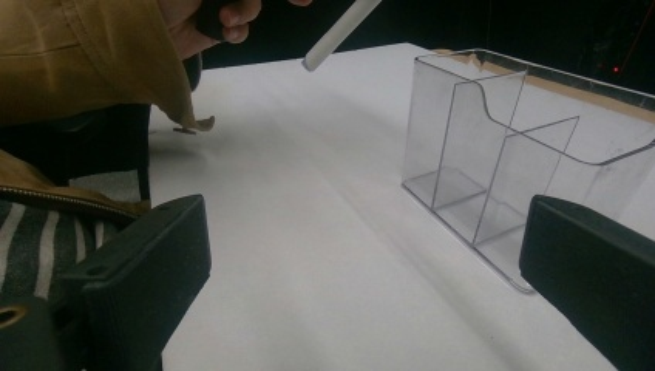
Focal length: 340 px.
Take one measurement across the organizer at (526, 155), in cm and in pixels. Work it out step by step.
Actual size: about 12.5 cm
Edge pixels: (492, 267), (546, 69)
Size in the image = sqrt((546 - 492)^2 + (267 - 69)^2) = 205 px
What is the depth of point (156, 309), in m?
0.07
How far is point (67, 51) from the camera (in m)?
0.23
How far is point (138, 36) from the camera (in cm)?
23.5
